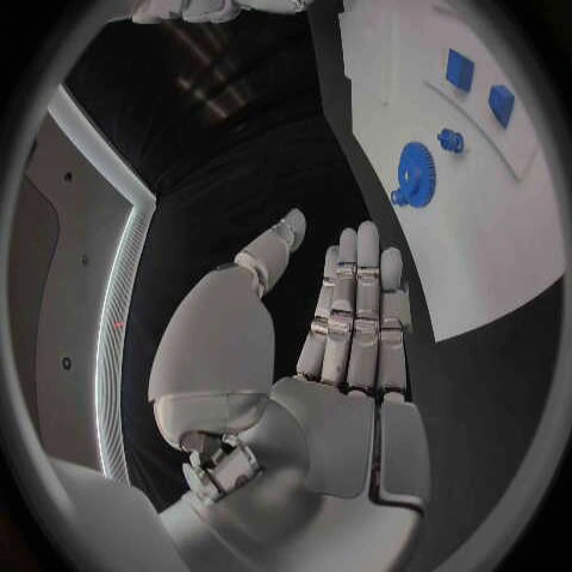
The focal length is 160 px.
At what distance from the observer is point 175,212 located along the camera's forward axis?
105.4cm

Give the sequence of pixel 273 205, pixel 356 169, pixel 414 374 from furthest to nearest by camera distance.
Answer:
pixel 273 205, pixel 356 169, pixel 414 374

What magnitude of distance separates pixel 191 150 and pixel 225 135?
0.296 meters

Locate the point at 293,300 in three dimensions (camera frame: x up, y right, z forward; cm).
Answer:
(-4.3, 1.8, 62.6)

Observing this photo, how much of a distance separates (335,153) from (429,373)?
931 millimetres

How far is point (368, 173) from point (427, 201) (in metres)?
0.202

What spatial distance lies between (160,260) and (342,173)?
4.243ft

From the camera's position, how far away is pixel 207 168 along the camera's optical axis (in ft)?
3.441

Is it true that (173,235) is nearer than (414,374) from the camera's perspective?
No

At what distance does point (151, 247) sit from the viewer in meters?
1.068

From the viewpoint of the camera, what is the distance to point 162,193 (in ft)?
3.894

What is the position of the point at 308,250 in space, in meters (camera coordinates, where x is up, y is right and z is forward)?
(0.113, 0.075, 0.641)

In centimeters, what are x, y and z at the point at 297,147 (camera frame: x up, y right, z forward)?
(67.9, 5.0, 86.2)

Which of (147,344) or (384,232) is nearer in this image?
(384,232)

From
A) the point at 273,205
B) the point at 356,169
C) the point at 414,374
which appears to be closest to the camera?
the point at 414,374

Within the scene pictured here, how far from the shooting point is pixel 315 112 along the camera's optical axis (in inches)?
33.34

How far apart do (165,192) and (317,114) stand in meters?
1.414

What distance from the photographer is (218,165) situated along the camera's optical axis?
1020 millimetres

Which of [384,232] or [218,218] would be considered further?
[218,218]

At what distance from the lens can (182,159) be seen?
0.982 metres

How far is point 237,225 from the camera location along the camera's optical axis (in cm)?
83.6

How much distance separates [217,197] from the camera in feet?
3.080

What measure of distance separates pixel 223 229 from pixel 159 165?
896 mm
